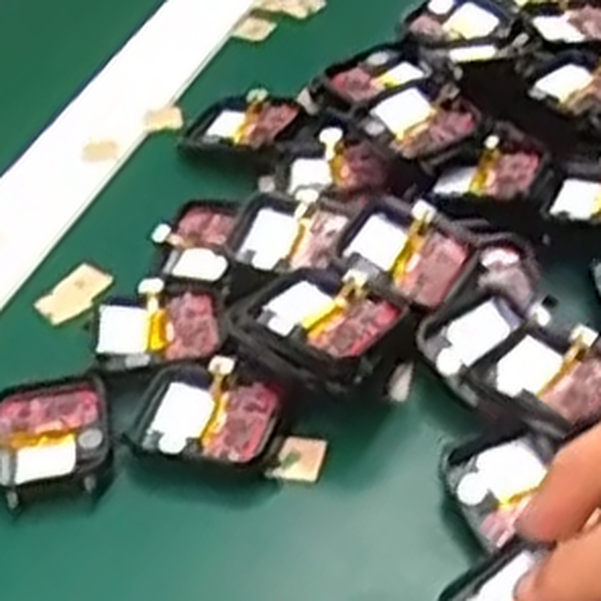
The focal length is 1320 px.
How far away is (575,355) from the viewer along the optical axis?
0.38m

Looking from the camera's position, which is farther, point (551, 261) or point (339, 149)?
point (339, 149)

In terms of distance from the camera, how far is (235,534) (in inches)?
14.75

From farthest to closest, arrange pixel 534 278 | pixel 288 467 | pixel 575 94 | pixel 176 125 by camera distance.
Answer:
pixel 176 125
pixel 575 94
pixel 534 278
pixel 288 467

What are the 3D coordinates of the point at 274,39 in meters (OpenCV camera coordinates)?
(-0.011, -0.113, 0.581)

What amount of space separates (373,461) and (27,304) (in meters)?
0.14

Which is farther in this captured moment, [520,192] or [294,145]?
[294,145]

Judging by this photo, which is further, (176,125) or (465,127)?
(176,125)

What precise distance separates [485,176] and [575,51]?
7.6 centimetres

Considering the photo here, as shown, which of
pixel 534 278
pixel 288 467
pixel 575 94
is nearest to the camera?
pixel 288 467

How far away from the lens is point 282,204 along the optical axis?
45.1 cm

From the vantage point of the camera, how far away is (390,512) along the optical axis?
1.260ft

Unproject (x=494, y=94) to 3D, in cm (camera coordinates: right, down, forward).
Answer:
(7.0, -7.4, 48.1)

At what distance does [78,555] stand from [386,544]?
0.09 m

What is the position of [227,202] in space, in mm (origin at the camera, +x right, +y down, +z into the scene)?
(-26, -34, 470)

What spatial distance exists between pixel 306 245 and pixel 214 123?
105 mm

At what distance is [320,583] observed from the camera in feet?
1.22

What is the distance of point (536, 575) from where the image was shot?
303 mm

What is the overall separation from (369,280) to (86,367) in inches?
3.62

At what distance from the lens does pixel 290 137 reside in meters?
0.51

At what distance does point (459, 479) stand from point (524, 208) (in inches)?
4.42

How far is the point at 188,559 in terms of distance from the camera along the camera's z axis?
0.37 meters

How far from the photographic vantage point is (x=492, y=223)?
1.456ft
